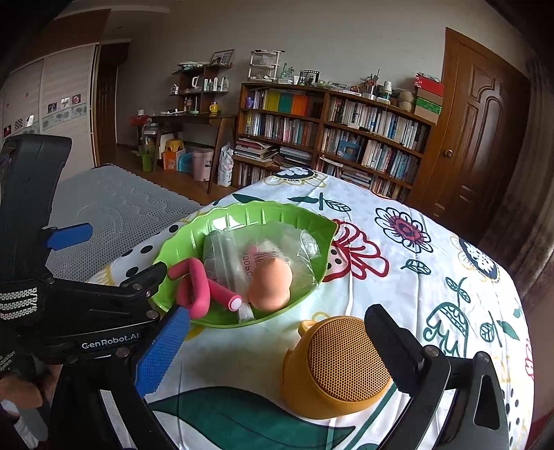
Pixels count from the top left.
Give an estimate of the distance between the spot at [423, 246] and the spot at [170, 112]. (in feet) roughly 8.9 ft
Is the spot at [274, 324] less than 0.4 ft out from the lens? Write 1 for yes and 0 for no. 0
the camera and the spot at [253, 215] more than 3 ft apart? Write 1 for yes and 0 for no. 0
Is it the spot at [115, 137] or the spot at [170, 112] that's farther from the camera? the spot at [115, 137]
How far are the spot at [253, 215] and the spot at [115, 137] from each other? (in feet) roughly 17.4 ft
